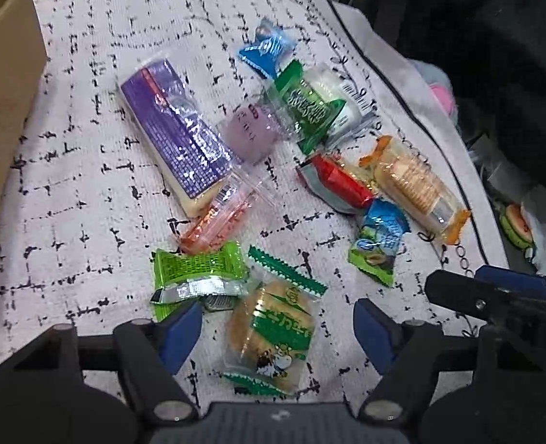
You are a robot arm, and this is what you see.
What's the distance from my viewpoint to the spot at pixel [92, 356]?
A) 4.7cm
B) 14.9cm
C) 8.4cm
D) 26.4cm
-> C)
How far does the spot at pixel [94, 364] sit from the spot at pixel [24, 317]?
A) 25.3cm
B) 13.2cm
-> B)
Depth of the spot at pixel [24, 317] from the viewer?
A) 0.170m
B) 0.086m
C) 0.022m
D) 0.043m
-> A)
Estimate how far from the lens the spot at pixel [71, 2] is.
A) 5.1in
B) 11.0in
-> B)
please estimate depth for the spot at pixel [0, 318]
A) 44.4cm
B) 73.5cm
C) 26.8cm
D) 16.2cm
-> D)
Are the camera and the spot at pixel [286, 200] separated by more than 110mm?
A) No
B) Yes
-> B)
